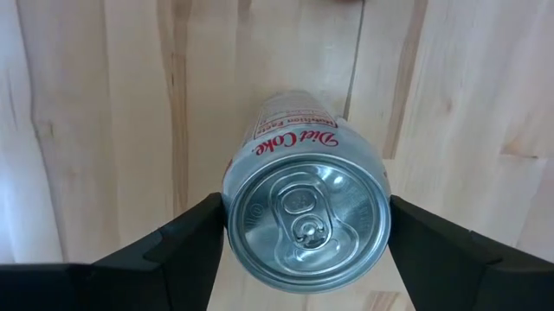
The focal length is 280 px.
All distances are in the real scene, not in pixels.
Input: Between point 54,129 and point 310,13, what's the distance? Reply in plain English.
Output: I get 206 mm.
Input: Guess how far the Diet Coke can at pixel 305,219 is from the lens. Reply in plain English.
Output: Roughly 92 mm.
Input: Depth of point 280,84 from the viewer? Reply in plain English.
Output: I'd say 207 mm.
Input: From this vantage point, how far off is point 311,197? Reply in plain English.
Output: The depth is 90 mm.
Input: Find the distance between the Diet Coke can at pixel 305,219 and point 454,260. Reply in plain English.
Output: The distance is about 42 mm.
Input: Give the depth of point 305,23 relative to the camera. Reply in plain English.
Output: Approximately 196 mm.
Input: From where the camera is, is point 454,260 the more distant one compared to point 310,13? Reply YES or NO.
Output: NO
